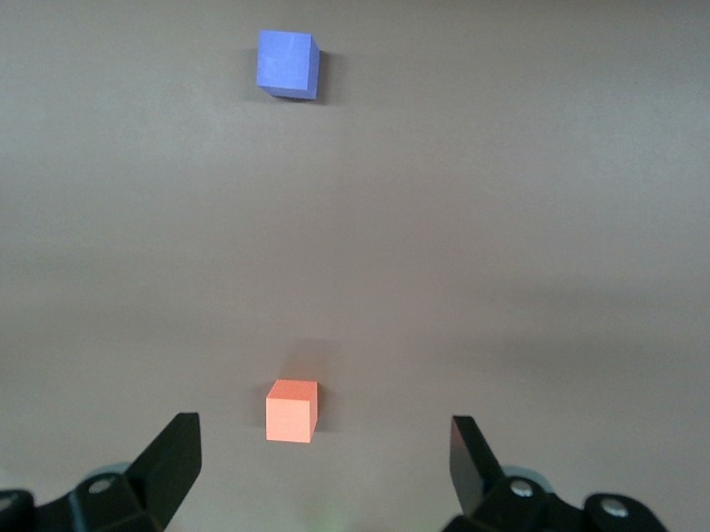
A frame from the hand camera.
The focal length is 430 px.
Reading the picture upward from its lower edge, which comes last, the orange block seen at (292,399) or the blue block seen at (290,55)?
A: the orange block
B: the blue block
B
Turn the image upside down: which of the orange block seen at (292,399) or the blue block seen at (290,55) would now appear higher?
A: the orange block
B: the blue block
A
